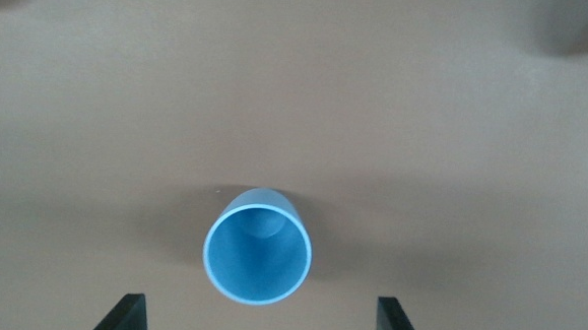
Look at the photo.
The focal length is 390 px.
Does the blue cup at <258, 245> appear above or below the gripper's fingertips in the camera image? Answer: above
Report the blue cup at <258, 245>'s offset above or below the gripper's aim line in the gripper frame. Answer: down 4.6 cm
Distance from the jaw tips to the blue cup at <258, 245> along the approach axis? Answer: 21.7 cm
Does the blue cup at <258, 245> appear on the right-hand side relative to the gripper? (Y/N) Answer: N
